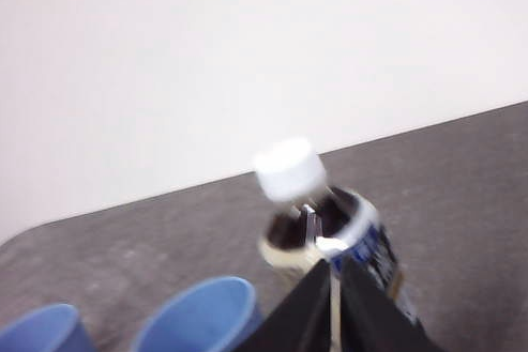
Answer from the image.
i need the depth for the cap
Use inches. Return JSON.
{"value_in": 8.9}
lateral offset of the cap from the gripper fingers? Use inches. Return JSON. Use signs: + is right.
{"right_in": -0.8}
